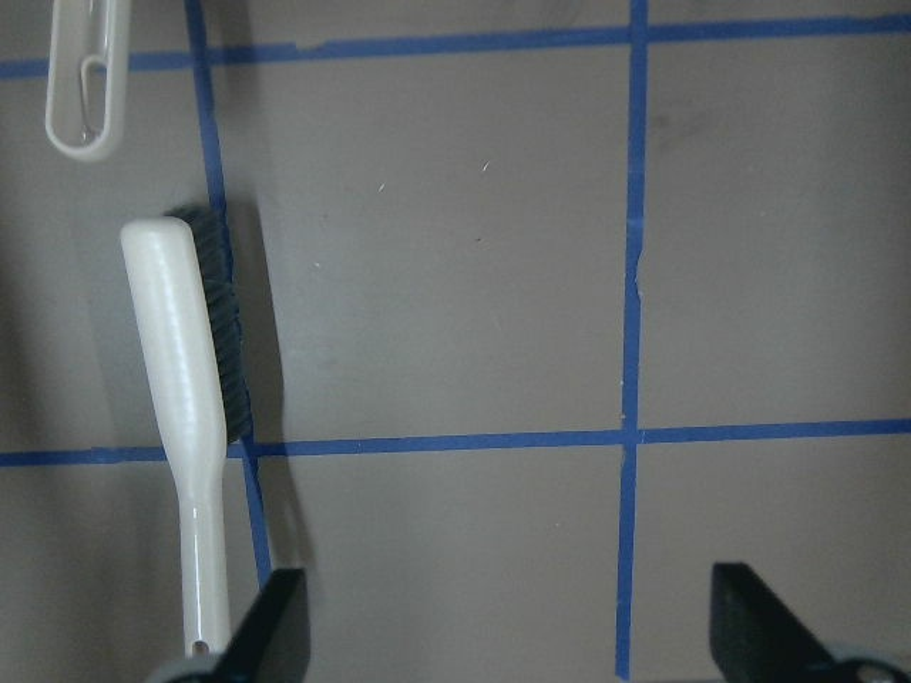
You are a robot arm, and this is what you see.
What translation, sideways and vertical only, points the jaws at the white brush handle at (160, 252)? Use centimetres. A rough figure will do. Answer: 17 centimetres left, 9 centimetres up
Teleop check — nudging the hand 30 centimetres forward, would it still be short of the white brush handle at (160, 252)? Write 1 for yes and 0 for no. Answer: 0
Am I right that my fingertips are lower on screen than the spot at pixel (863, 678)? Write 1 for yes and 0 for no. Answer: 0
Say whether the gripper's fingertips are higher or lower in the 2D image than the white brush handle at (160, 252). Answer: lower
